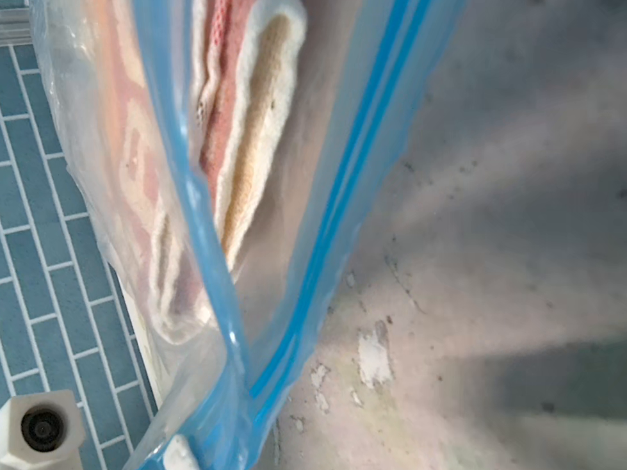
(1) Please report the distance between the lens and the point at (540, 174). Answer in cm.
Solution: 8.3 centimeters
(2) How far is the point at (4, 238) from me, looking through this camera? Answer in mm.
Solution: 544 millimeters
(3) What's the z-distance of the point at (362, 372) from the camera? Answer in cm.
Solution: 13.7 centimeters
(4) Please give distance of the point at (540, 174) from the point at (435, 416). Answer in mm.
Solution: 63 millimeters
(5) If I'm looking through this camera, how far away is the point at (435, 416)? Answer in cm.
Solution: 11.5 centimeters
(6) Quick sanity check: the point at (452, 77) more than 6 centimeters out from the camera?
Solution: yes
